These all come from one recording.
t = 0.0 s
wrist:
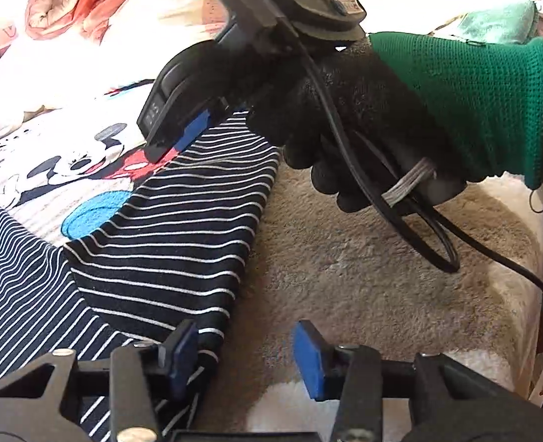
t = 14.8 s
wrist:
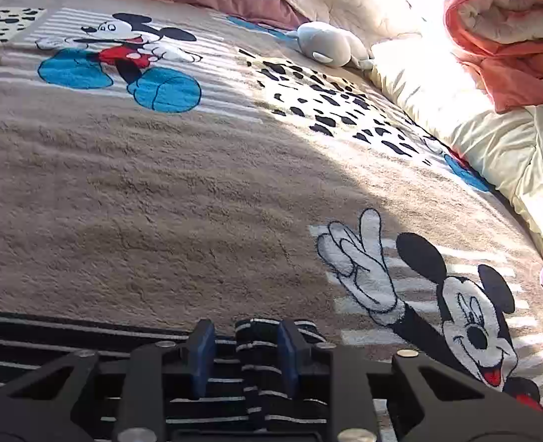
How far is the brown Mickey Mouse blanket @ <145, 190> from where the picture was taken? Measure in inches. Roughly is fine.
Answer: 9 inches
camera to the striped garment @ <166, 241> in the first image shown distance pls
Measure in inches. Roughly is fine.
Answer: 9 inches
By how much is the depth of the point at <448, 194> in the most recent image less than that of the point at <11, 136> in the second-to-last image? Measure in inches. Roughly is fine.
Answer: 11 inches
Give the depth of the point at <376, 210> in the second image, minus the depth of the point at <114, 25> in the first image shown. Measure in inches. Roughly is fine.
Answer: -12 inches
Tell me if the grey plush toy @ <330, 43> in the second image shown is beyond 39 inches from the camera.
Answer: Nope
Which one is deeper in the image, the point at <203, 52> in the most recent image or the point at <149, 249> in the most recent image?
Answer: The point at <203, 52> in the most recent image
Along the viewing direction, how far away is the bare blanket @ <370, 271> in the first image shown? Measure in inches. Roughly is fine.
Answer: 7 inches
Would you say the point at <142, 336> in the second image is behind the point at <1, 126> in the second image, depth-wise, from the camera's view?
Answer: Nope
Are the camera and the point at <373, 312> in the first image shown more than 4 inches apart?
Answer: Yep
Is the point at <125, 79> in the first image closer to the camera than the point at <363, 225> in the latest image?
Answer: Nope
